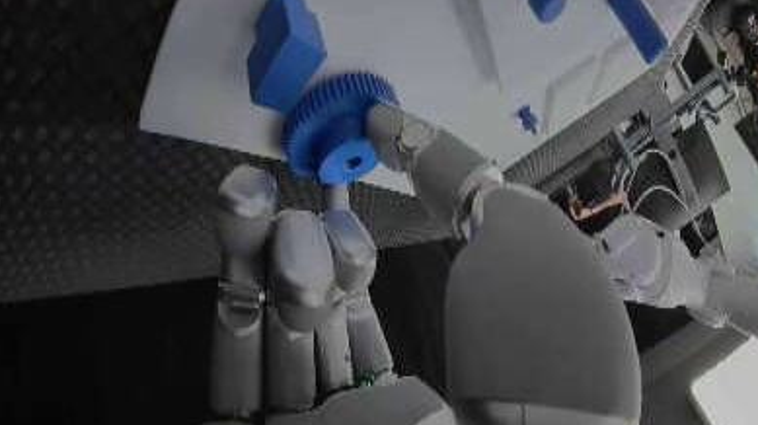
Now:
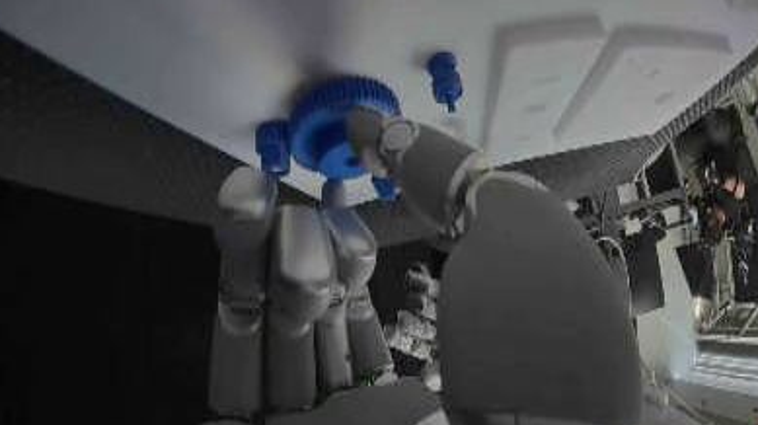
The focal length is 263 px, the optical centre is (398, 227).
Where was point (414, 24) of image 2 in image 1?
[513, 104]
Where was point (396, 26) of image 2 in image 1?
[506, 108]
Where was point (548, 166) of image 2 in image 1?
[591, 115]
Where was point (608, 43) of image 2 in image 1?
[603, 59]
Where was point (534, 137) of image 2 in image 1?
[574, 111]
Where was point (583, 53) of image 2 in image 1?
[590, 72]
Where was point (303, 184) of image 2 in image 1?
hidden
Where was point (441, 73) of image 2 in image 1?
[527, 118]
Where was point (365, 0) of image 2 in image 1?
[496, 106]
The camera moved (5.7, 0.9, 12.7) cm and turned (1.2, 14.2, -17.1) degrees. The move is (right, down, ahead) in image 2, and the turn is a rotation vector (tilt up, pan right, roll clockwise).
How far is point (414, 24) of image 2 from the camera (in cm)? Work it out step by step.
Match in image 1: (513, 104)
Lens distortion: too large to triangulate
Estimated depth ≈ 8.9 cm
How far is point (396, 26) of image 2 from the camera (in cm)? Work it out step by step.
Match in image 1: (506, 108)
Lens distortion: too large to triangulate
Estimated depth ≈ 8.9 cm
